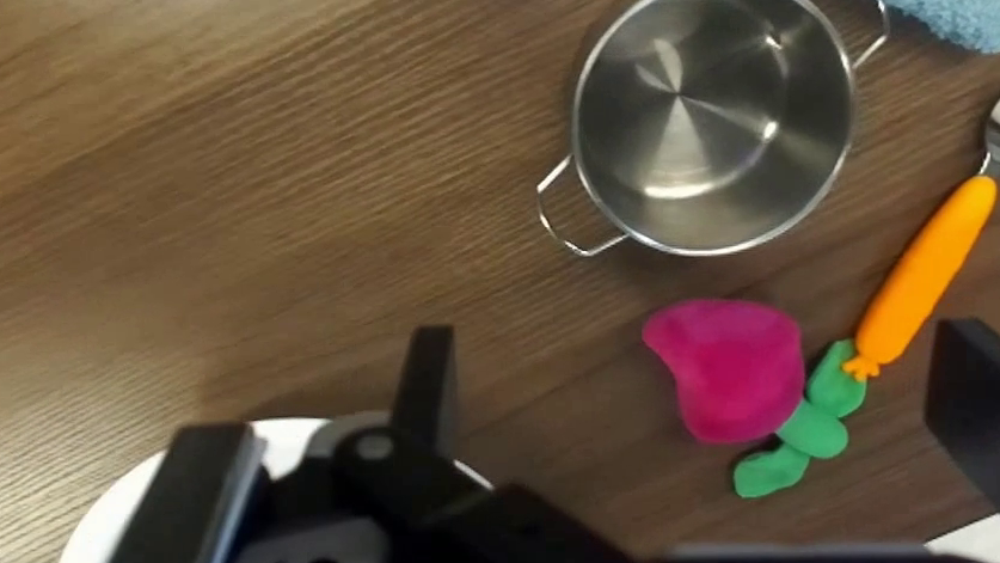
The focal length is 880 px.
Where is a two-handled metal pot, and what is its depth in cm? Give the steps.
Pixel: (712, 112)
Edge pixels: (584, 61), (843, 158)
Span in pixels = sqrt((843 - 584)^2 + (158 - 61)^2) = 277 px
Real span ≈ 10.7 cm
Depth = focal length * real span / span in pixels = 880 * 10.7 / 277 = 34.0 cm
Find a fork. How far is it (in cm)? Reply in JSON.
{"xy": [924, 274], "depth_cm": 38.3}
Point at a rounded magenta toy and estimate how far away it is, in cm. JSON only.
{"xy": [730, 369], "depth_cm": 35.3}
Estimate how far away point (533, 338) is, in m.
0.401
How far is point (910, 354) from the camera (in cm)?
40.7
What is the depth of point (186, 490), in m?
0.102
